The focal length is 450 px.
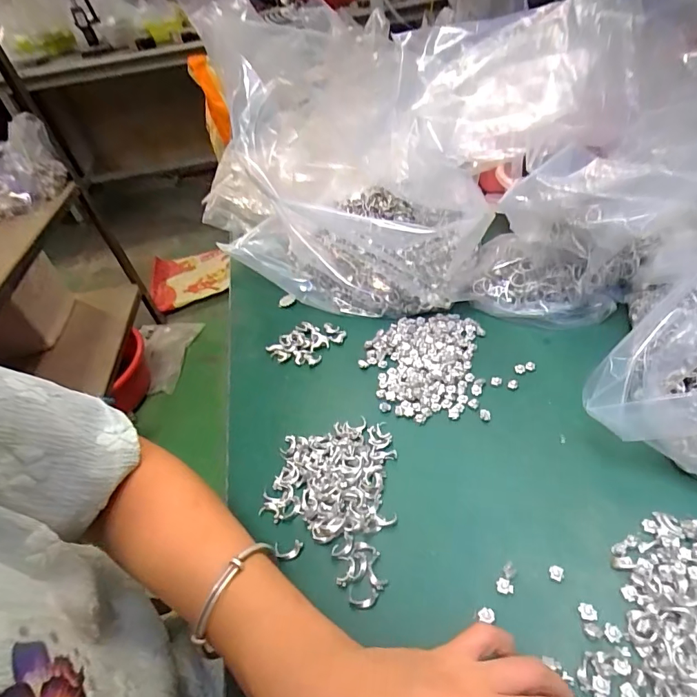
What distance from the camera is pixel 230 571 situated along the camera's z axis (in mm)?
255

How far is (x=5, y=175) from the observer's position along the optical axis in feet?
4.214

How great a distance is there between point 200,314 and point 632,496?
5.487 feet

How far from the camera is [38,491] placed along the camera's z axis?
0.253m

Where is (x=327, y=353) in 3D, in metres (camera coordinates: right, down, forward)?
(-0.021, 0.006, 0.475)

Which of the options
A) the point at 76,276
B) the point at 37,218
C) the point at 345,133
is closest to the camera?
the point at 345,133

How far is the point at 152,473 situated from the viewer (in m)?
0.296

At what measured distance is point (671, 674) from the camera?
0.225 meters

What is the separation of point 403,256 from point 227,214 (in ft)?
1.002

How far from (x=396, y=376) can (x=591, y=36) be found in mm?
416

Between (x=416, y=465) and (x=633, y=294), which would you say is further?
(x=633, y=294)

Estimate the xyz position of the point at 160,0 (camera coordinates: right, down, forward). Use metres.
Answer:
(-0.829, -1.549, 2.117)

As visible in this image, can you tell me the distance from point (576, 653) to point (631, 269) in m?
0.369

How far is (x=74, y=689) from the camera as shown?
0.605 ft

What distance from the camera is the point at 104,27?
7.035ft

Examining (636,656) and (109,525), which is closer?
(636,656)

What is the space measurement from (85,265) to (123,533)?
7.412 ft

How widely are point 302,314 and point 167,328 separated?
1392mm

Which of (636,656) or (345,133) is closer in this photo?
(636,656)

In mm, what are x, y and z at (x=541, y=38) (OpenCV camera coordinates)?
(207, -330, 477)

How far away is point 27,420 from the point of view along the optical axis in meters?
0.254

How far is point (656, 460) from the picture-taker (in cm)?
32.2

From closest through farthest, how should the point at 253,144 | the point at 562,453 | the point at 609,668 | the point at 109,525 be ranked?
the point at 609,668
the point at 109,525
the point at 562,453
the point at 253,144
